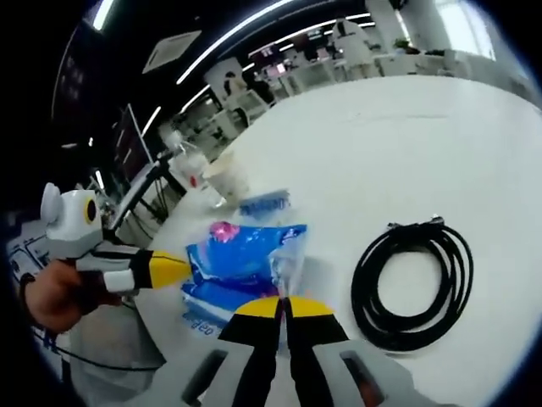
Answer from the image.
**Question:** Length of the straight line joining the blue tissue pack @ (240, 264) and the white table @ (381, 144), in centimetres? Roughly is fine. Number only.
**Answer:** 29

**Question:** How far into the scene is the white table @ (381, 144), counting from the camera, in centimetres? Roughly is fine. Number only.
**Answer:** 26

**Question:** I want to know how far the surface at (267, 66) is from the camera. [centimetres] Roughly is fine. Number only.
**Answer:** 263

